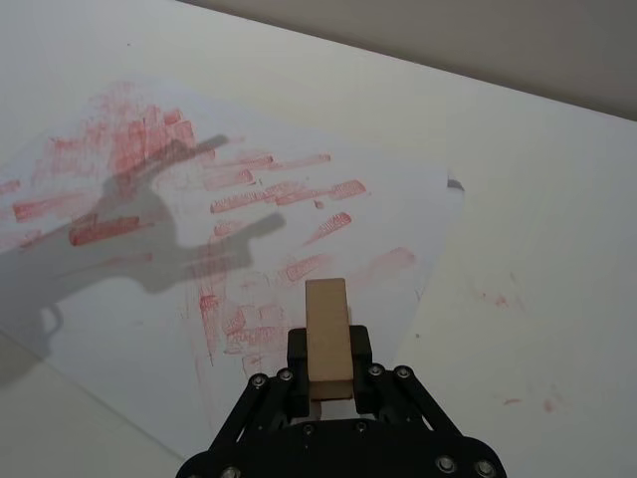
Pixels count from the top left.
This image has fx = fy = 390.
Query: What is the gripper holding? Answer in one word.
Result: block
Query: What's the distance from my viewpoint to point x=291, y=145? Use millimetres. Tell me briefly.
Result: I'd say 271 millimetres.
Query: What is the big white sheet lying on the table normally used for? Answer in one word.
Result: drawing
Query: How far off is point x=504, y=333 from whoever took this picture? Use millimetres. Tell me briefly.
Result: It's 189 millimetres away.
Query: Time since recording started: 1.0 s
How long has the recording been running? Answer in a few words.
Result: 1.0 seconds
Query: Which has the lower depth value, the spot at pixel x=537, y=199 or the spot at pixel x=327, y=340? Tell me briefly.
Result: The spot at pixel x=327, y=340, by the look of it.
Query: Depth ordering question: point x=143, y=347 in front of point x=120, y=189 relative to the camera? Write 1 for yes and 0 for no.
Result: 1
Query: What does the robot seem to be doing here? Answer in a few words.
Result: making red marks on paper
